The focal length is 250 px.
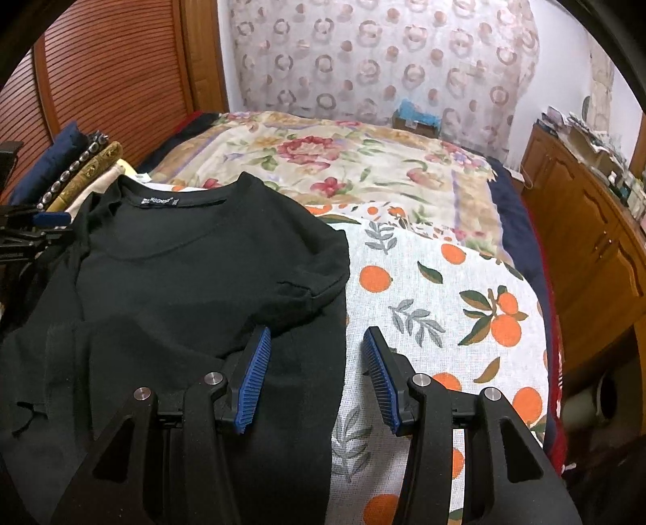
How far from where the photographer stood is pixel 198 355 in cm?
11.4

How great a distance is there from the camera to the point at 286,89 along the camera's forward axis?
5.238 feet

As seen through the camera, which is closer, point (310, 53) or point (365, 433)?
point (365, 433)

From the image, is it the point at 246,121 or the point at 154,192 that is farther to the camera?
the point at 246,121

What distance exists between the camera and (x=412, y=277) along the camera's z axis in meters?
0.155

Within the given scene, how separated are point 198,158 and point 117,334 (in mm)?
898

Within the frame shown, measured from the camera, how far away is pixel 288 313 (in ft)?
0.399

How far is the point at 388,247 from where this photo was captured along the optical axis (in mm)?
171

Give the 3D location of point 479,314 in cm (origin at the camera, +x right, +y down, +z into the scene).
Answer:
(10.7, 3.0, 13.5)

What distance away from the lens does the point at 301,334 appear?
12.3 cm

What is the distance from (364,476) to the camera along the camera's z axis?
8.4cm

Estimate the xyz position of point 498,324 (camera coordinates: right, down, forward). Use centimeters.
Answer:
(12.0, 3.8, 12.9)

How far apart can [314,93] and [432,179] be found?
1.369 meters

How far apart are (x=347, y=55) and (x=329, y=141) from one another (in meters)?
1.025

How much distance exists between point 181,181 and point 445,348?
88.0cm

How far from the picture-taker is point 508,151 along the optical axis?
1273 mm

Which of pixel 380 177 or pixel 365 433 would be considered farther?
pixel 380 177
